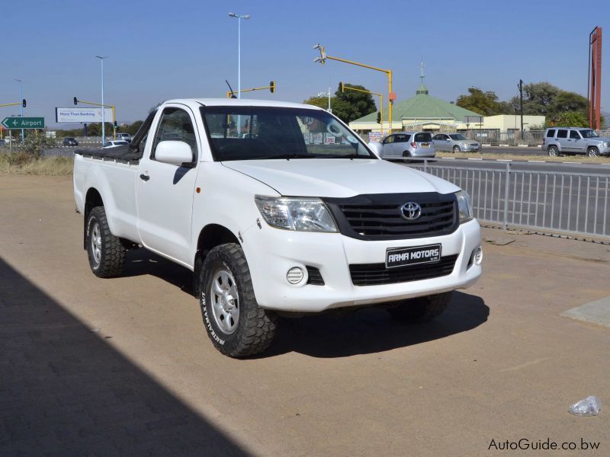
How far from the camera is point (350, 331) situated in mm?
6113

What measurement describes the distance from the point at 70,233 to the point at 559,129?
3799 cm

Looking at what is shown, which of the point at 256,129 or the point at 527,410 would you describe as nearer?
the point at 527,410

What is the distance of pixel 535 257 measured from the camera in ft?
31.1

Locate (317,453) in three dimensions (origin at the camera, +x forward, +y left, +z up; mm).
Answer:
(3801, -67, -1194)

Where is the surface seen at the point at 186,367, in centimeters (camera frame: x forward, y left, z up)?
(514, 85, -100)

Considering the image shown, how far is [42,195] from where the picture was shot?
18.9 meters

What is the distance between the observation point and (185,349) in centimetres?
558

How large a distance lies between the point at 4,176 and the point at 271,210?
25.1 metres

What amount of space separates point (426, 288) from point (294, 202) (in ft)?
3.87

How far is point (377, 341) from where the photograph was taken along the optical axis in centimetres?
583

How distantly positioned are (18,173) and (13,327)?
79.7 ft

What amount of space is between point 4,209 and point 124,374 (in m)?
11.7

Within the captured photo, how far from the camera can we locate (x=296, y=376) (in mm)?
4980

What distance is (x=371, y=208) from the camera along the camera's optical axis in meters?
4.96

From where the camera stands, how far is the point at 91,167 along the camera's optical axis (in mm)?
8320

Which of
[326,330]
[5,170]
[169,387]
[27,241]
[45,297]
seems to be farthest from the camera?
[5,170]

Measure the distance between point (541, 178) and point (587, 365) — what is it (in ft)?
23.3

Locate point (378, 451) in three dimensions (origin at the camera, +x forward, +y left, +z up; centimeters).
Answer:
(383, -39, -119)

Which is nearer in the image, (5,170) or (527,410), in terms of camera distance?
(527,410)

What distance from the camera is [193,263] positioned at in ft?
19.2

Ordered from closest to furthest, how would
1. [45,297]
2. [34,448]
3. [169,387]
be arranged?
[34,448] → [169,387] → [45,297]

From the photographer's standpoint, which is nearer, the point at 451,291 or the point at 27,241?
the point at 451,291
